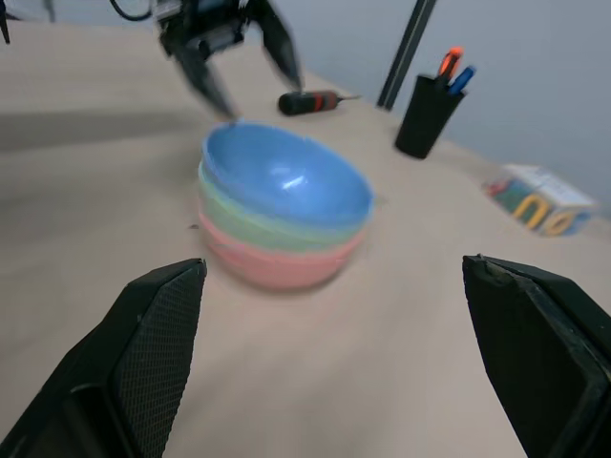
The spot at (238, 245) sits 259 mm from the camera.
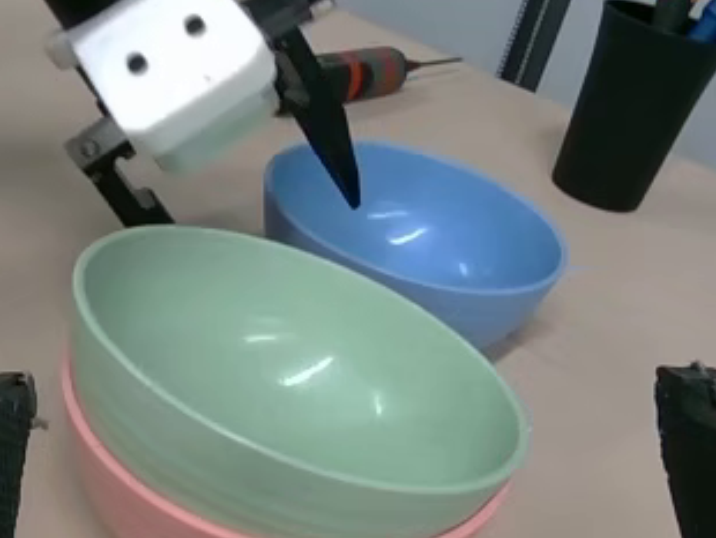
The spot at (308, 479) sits 205 mm from the camera.
